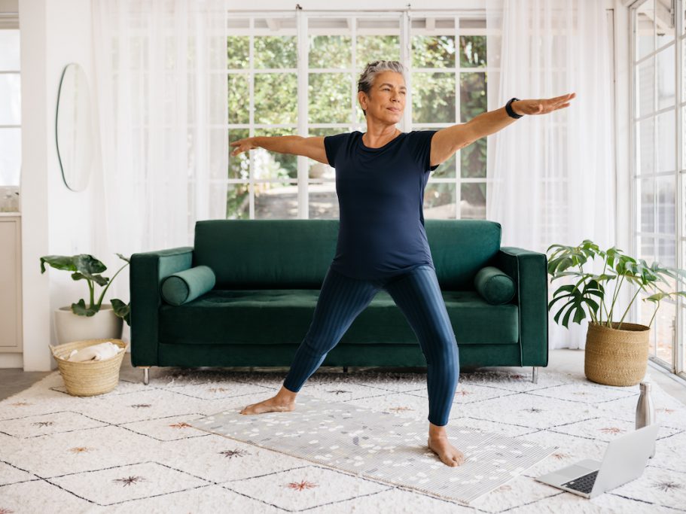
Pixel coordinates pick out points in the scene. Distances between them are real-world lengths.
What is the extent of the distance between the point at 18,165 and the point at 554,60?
147 inches

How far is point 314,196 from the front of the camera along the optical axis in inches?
188

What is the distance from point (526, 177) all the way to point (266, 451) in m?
2.78

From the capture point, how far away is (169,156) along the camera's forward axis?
4535 millimetres

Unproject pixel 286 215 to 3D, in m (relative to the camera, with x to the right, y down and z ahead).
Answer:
(-0.41, -0.30, 4.79)

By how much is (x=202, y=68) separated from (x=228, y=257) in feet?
4.49

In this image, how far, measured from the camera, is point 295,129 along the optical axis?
477 centimetres

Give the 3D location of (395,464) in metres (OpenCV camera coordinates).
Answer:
(0.18, 0.72, 2.30)

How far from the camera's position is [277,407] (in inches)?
115

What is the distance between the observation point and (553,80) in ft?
14.6

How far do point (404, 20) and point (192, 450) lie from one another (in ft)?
10.9

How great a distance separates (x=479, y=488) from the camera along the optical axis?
6.88ft

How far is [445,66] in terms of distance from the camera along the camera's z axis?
471 cm

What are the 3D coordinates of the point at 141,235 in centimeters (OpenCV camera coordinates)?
(-138, -15, 457)

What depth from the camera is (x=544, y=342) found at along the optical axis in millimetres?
3430

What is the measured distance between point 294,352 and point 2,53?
10.0 feet

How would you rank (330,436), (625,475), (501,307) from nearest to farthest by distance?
(625,475)
(330,436)
(501,307)

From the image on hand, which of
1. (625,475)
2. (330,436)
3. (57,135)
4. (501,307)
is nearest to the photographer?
(625,475)

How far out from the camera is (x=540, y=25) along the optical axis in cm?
442

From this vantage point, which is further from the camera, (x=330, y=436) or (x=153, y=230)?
(x=153, y=230)

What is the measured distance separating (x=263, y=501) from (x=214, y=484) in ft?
0.74

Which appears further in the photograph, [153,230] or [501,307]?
[153,230]

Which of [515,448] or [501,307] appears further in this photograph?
[501,307]
